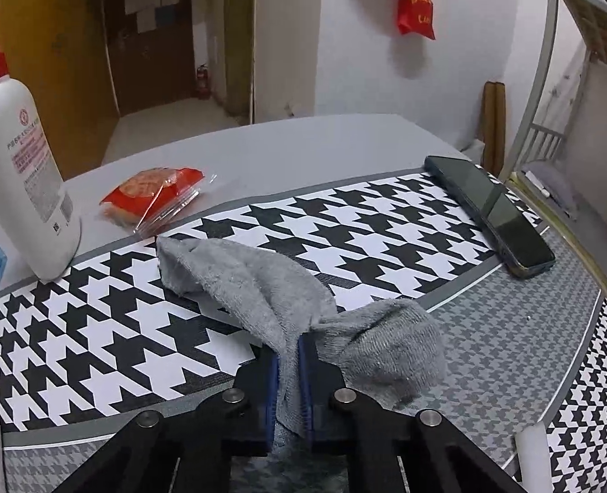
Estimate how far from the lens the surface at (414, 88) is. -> ~124.1 centimeters
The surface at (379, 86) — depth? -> ~116.8 centimeters
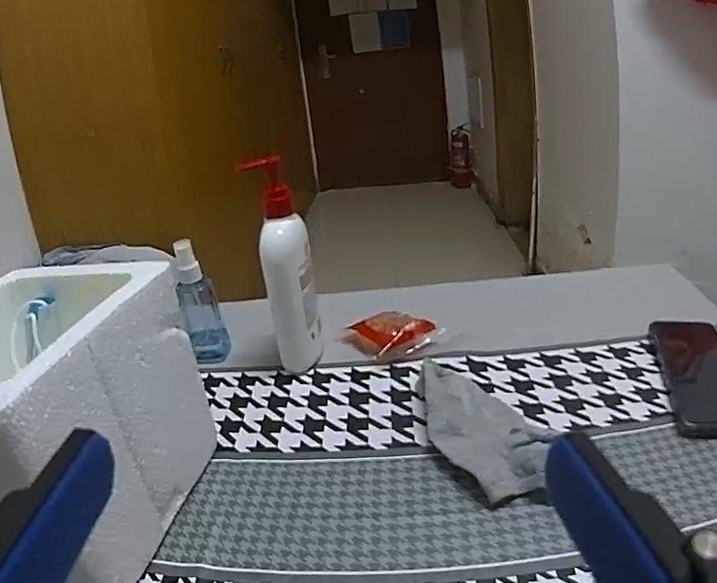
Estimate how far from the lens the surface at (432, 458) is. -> ~37.4 centimeters
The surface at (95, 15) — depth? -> ~125.0 centimeters
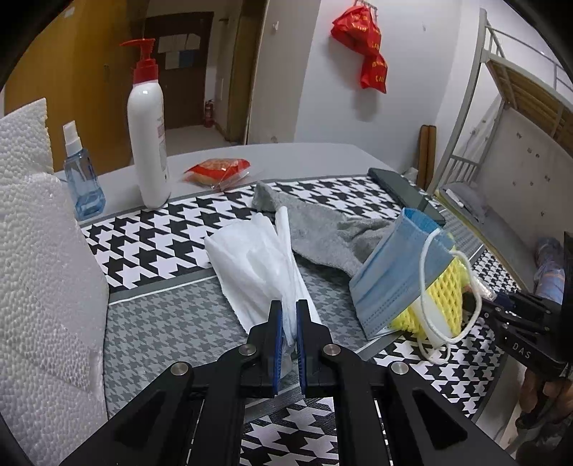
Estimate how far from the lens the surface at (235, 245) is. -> ~14.9 centimeters
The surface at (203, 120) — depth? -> ~288.8 centimeters
